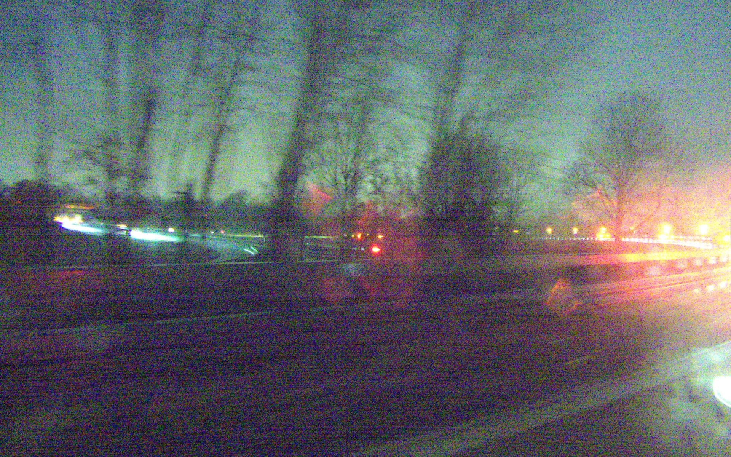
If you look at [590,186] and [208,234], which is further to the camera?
[590,186]

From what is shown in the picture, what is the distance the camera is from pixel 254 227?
29765 mm

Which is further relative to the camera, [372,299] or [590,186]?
[590,186]

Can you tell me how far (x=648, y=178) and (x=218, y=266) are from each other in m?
31.3

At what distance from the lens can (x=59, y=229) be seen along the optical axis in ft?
72.4

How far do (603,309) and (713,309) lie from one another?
271 centimetres

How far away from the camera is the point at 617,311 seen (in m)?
6.81

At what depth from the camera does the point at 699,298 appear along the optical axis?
8417mm

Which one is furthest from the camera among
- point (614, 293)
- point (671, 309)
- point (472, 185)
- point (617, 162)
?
point (617, 162)

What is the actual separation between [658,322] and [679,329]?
362 millimetres

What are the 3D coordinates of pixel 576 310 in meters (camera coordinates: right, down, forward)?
(3.45, 1.26, 6.21)

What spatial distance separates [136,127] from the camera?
9.30 m

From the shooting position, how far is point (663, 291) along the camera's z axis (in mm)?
8040

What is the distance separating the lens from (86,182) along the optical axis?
74.9 ft

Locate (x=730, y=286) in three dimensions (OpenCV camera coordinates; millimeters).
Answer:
(10419, 1514, 10770)

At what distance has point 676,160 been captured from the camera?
2416 centimetres

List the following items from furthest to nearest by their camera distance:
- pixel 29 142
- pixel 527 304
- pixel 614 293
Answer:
pixel 29 142
pixel 614 293
pixel 527 304

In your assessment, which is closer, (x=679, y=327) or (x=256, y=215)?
(x=679, y=327)

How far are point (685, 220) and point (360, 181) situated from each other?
185ft

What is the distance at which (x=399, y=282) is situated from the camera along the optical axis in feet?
14.3

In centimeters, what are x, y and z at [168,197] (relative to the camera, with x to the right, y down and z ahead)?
(-847, -137, 1590)

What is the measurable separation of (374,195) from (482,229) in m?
12.5

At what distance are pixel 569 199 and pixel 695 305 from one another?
24279 mm
